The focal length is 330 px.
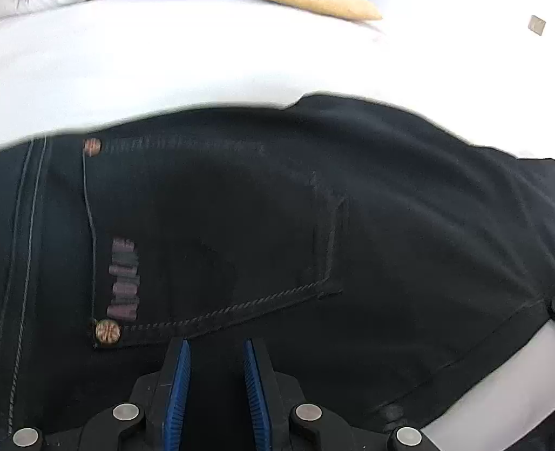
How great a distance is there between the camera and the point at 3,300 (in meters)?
0.102

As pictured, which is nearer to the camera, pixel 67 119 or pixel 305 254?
pixel 305 254

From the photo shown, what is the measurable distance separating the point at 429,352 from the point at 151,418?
0.446 ft

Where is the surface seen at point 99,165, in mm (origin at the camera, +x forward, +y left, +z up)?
(152, 89, 33)

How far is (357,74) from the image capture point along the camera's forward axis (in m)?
0.457

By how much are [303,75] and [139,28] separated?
281mm

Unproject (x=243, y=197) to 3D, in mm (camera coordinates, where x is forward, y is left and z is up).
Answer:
(168, 17, 14)

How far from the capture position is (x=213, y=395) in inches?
4.47

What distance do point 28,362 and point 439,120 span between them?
508 mm

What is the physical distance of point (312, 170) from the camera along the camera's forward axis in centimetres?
19.8

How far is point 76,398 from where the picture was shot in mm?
96

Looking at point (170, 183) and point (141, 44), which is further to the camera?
point (141, 44)

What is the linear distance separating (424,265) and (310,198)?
0.076 m

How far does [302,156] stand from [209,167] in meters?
0.060

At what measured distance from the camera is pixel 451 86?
60.9 centimetres

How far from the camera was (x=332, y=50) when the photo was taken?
20.68 inches

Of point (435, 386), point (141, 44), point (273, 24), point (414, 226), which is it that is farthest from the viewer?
point (273, 24)

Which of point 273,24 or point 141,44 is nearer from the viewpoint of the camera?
point 141,44

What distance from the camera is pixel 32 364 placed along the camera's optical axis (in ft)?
0.316

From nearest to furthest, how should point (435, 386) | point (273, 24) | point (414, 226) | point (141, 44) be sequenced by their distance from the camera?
1. point (435, 386)
2. point (414, 226)
3. point (141, 44)
4. point (273, 24)

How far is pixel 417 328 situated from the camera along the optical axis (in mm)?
153

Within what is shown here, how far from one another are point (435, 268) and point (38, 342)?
0.204 meters

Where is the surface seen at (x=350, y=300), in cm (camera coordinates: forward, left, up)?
(15.1, -3.4, -3.4)
